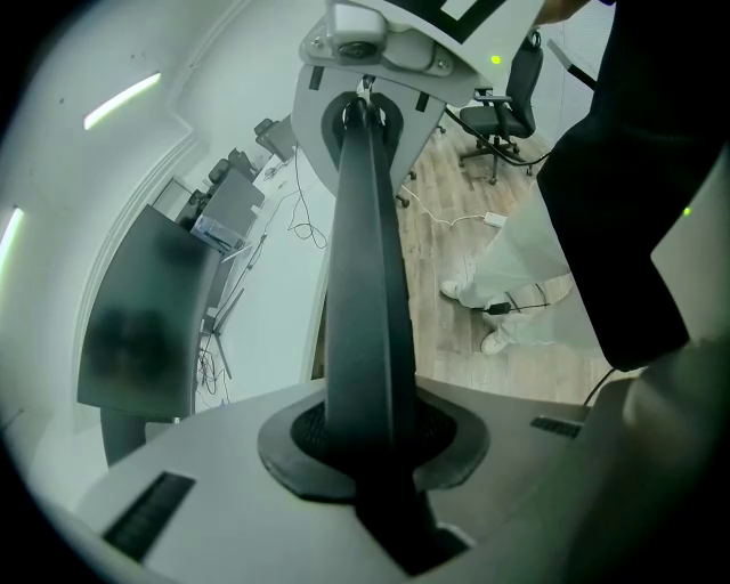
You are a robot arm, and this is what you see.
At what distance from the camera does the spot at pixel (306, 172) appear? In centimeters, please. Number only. 76.0
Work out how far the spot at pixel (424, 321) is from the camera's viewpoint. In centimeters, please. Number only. 101.3
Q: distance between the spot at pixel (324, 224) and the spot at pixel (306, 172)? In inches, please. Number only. 20.1
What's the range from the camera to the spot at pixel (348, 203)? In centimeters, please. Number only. 8.5
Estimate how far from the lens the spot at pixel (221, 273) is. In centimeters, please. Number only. 65.3
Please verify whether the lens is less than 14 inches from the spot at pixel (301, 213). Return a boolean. false
